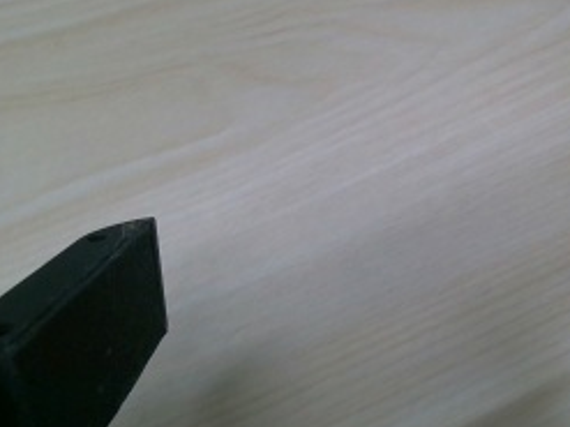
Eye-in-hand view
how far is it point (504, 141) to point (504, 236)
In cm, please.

3.0 cm

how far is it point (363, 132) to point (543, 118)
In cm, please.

5.4 cm

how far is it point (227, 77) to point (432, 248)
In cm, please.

8.2 cm

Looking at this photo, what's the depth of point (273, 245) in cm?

13.1 cm

